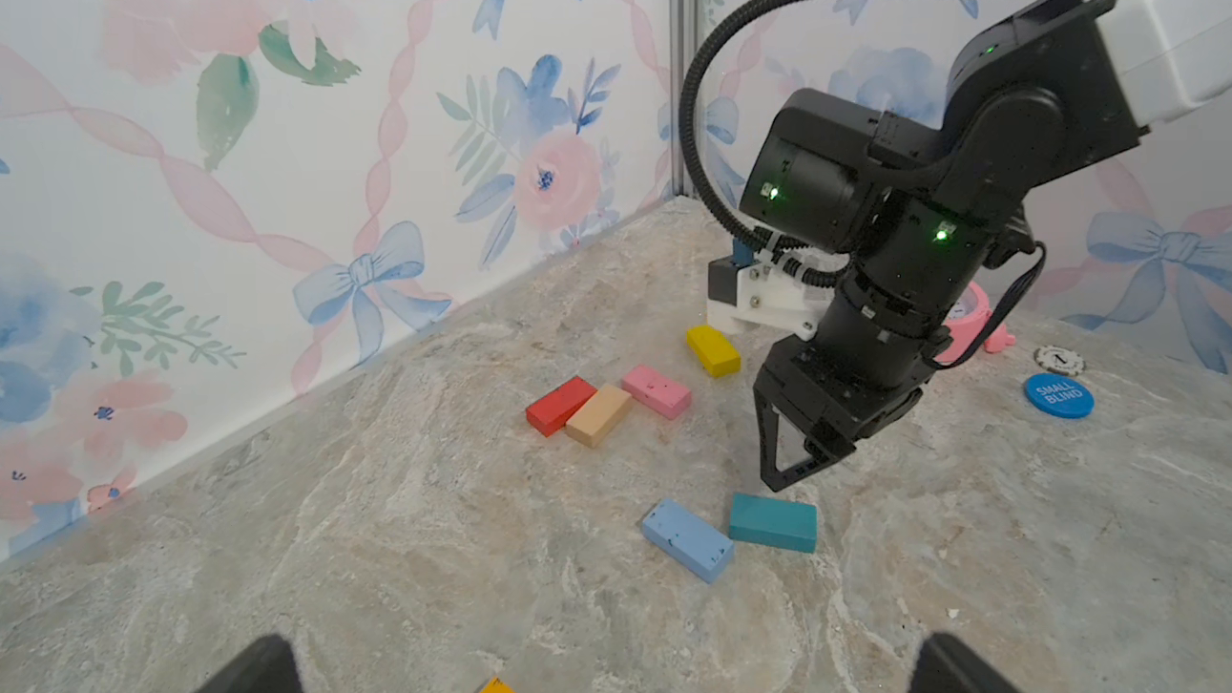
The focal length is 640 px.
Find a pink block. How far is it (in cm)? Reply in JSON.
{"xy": [663, 394], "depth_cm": 56.9}
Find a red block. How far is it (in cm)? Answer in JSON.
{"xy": [561, 402], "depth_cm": 56.7}
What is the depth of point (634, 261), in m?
0.787
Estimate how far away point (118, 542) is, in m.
0.490
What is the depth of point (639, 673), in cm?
38.7
